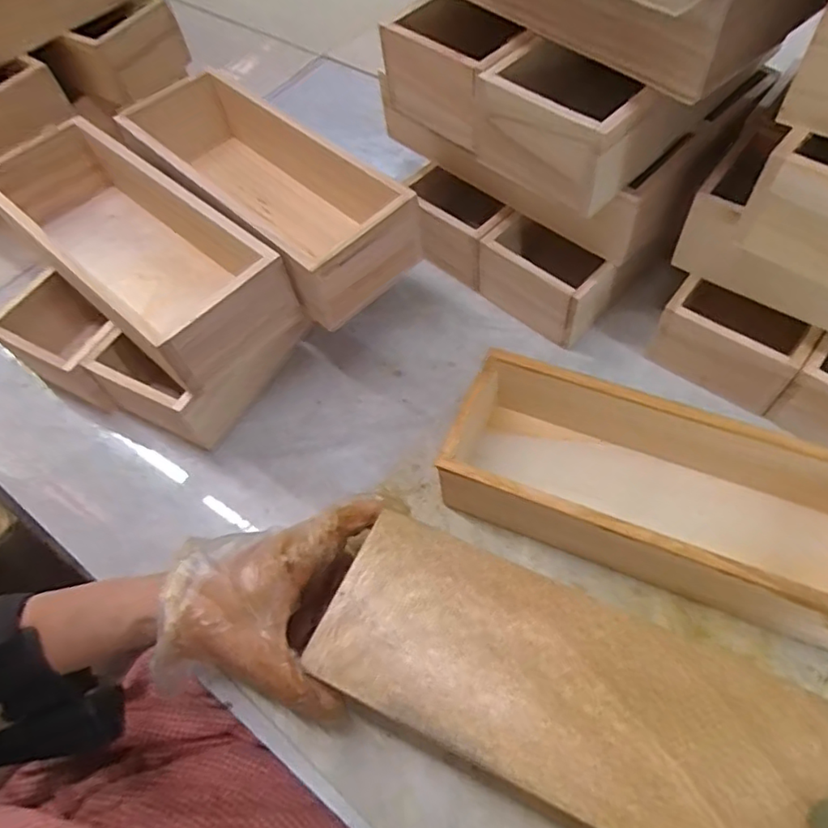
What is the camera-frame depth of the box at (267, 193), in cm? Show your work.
Edge pixels: (175, 82), (391, 286)
True size parallel to the image plane ≈ 24.3 cm
Apparent size = √((391 - 175)² + (286 - 82)²) = 297 px
Focal length ≈ 590 px
Depth = focal length · true size / apparent size = 590 · 24.3 / 297 = 48.3 cm
